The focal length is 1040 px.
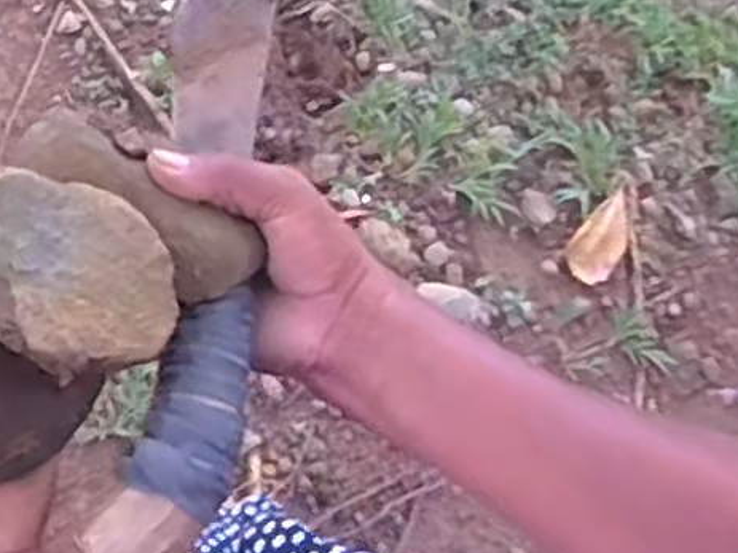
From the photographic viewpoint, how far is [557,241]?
70.18 inches

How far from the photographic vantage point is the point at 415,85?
6.007 feet

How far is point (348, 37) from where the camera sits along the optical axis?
1.86 metres

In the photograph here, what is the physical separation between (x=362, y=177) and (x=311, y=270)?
131.5cm

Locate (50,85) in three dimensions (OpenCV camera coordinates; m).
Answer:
(-0.532, -0.316, 1.659)

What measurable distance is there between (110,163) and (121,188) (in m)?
0.01

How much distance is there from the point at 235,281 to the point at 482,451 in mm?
119

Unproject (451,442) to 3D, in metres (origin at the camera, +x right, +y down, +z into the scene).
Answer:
(0.030, 0.066, 0.424)

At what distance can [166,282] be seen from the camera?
0.40m

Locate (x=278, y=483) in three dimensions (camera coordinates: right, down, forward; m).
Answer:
(-0.135, 0.290, 1.452)

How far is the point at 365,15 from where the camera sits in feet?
6.19

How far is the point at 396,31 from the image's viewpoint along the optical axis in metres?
1.89

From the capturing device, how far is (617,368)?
1.72 meters

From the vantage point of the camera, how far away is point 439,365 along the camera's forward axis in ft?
1.38

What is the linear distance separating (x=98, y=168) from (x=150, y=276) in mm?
49

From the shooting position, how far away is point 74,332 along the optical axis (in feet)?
1.19

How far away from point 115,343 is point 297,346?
87 mm
